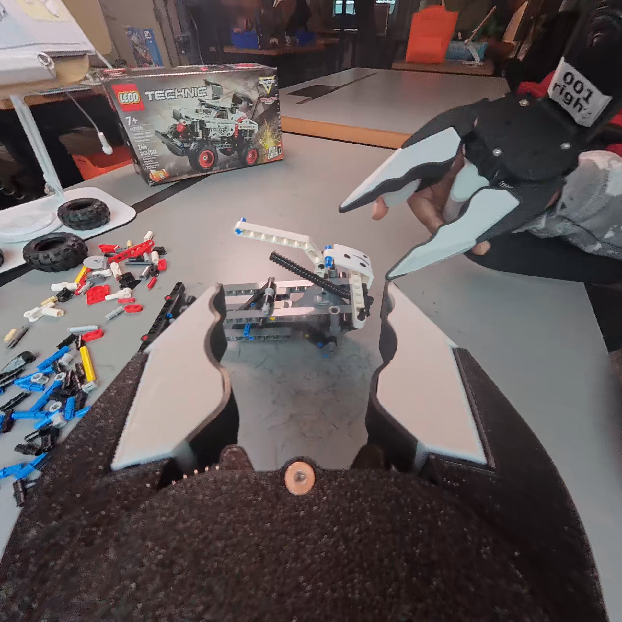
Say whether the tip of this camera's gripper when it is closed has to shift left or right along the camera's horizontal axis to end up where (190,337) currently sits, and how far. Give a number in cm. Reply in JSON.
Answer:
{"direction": "left", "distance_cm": 4.4}

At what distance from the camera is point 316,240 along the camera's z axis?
35.3cm

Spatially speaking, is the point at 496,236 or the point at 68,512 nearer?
the point at 68,512

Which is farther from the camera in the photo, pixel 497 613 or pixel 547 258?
pixel 547 258

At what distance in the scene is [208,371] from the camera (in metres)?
0.080

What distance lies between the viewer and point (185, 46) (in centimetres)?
56.3

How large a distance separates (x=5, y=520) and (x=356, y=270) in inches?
10.34

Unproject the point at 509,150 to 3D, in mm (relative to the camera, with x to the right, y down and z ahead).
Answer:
(141, -114, 185)

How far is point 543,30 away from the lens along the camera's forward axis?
243.4 centimetres

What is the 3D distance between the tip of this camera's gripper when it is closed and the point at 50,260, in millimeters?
313

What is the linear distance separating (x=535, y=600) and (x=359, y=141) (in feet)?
2.422

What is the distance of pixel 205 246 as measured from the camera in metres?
0.338

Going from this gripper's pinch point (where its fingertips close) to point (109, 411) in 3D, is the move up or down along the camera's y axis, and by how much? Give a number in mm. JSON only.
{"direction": "down", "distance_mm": 41}

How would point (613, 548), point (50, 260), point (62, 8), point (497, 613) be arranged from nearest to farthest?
point (497, 613)
point (613, 548)
point (50, 260)
point (62, 8)

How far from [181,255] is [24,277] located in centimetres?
16.6

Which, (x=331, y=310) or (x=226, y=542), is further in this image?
(x=331, y=310)

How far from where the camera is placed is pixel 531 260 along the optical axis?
0.994 ft

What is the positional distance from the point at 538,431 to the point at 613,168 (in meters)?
0.241

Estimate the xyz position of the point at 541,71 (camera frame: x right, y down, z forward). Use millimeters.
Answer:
(2074, -2153, 2348)

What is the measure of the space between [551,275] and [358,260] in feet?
0.867

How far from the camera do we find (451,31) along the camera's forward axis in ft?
6.361

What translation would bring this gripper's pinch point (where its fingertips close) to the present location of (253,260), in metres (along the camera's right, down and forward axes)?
(-0.070, -0.048, 0.168)

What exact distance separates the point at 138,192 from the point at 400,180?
0.440m

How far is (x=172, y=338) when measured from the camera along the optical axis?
0.093 meters

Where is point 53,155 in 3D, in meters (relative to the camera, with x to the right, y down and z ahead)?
(-1.556, -0.941, 1.578)

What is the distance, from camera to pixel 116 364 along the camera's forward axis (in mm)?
221

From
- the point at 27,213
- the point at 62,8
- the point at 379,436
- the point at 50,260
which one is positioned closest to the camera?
the point at 379,436
